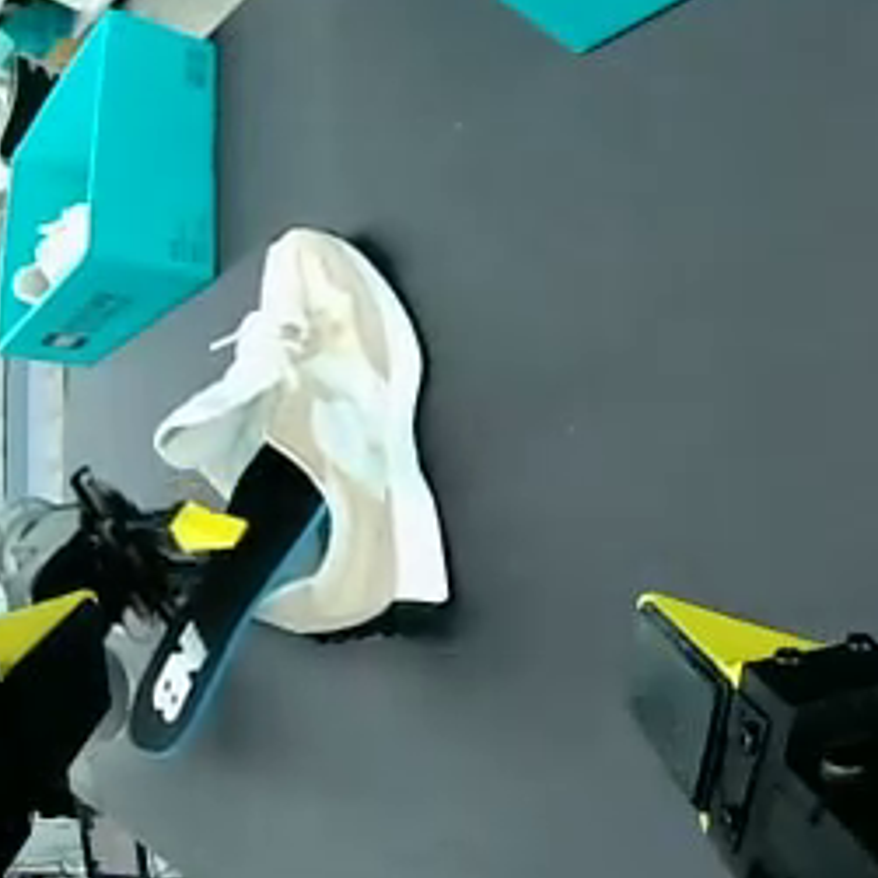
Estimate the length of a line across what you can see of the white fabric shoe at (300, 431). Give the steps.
Physical span ~ 16.2 cm
Endpoints: (159, 448), (413, 419)
Apparent span = sqrt((413 - 159)**2 + (448 - 419)**2) = 256 px
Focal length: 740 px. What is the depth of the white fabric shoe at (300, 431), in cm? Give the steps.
Distance = focal length * physical span / apparent span = 740 * 16.2 / 256 = 46.8 cm
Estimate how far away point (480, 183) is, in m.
0.468
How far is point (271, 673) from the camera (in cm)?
58.0
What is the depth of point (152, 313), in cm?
78.5
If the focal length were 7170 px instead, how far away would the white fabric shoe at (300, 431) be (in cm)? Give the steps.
Distance = focal length * physical span / apparent span = 7170 * 16.2 / 256 = 453.7 cm
